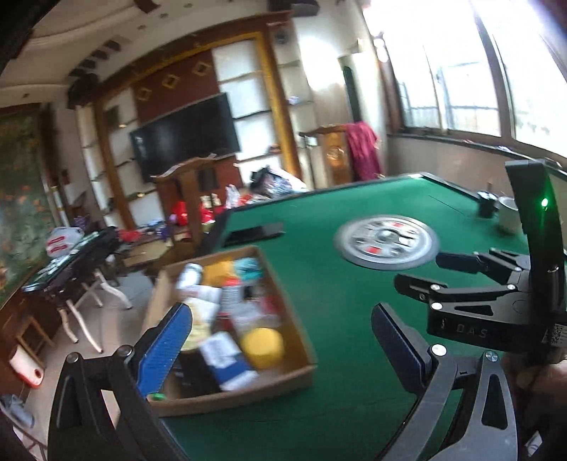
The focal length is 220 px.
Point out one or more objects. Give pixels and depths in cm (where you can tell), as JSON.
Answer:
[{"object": "yellow round tub", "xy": [263, 346], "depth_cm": 21.8}, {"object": "dark cup", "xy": [487, 206]}, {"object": "cardboard box", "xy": [298, 346], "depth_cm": 22.8}, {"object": "green table", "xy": [354, 355], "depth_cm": 22.2}]

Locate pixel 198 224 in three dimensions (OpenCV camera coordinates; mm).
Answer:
(-429, -80, 1063)

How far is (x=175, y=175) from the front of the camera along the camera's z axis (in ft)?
2.792

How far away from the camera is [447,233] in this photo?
1.264 ft

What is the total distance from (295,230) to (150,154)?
229.2 cm

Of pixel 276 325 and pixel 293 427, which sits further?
pixel 276 325

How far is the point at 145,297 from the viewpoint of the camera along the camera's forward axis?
1713 mm

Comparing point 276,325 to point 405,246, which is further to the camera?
point 405,246

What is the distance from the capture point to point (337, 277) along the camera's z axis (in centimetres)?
35.8

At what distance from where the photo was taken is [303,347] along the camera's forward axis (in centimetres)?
20.9

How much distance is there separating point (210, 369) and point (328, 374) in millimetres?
130

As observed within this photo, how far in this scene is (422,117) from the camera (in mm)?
1538

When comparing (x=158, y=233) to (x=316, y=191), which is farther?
(x=158, y=233)

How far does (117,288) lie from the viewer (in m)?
1.968

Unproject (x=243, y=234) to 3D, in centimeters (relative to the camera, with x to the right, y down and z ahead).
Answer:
(-10.2, -1.4, 58.2)

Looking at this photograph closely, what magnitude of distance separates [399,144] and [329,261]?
199.2 centimetres

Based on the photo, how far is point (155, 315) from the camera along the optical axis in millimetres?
283

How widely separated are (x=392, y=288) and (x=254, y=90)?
2378 millimetres
